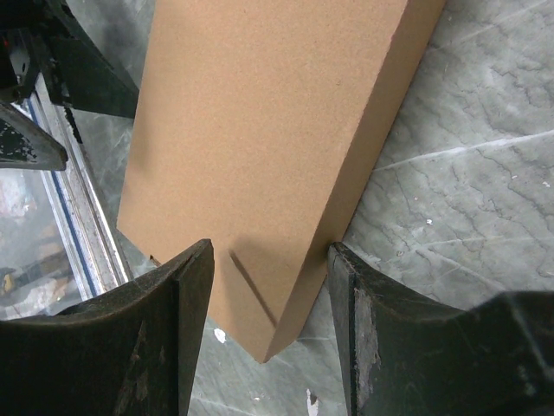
How far in front of the end effector tip, along its axis, is the box at column 260, row 139? Roughly is fine. Use a full sentence. The along-axis distance from the fingertips to the box at column 260, row 139 works out to 0.03 m.
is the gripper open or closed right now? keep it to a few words open, with a gap between the fingers
Check whether the end effector's approach axis comes within 0.02 m of the box at column 260, row 139. Nope.
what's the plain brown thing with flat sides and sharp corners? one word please box
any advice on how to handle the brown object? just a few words grip its sides gently, don't crush it
